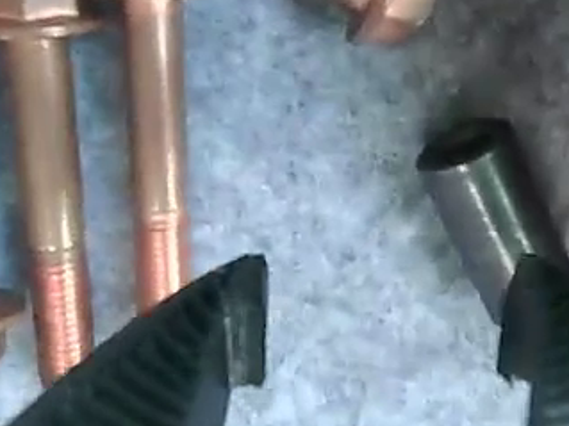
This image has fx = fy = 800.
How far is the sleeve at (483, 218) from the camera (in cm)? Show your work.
True size ~ 1.9 cm
Endpoints: (450, 235), (541, 189)
Apparent size = sqrt((541 - 450)**2 + (235 - 189)**2) = 102 px
Depth = focal length * true size / apparent size = 800 * 1.9 / 102 = 14.9 cm
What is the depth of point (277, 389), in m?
0.157
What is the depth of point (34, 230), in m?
0.133
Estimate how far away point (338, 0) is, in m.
0.130
